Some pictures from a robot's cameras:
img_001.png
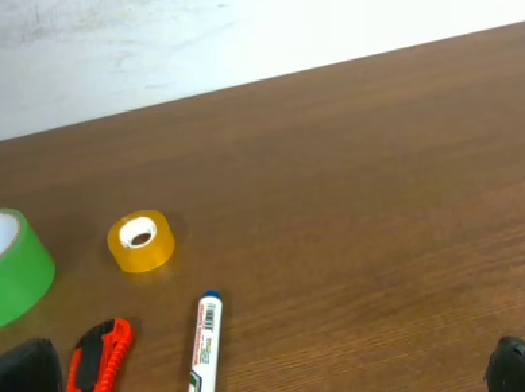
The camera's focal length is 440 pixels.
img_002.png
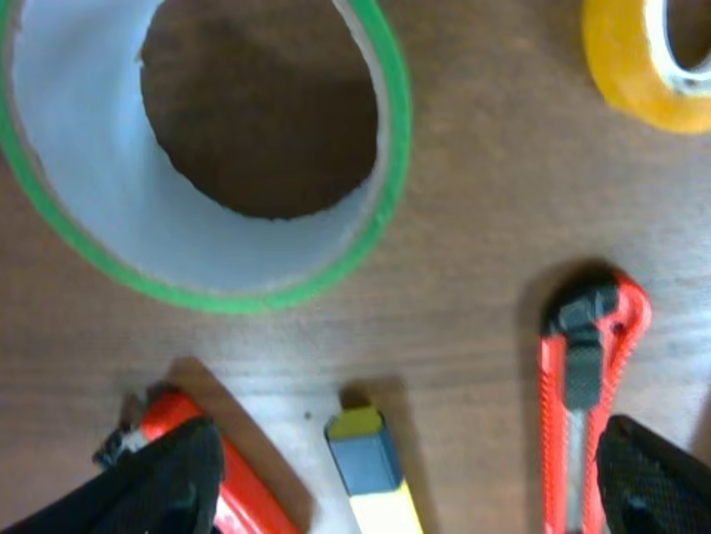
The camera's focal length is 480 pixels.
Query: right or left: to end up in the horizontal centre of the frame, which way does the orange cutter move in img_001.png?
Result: right
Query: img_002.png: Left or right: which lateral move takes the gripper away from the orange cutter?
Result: left
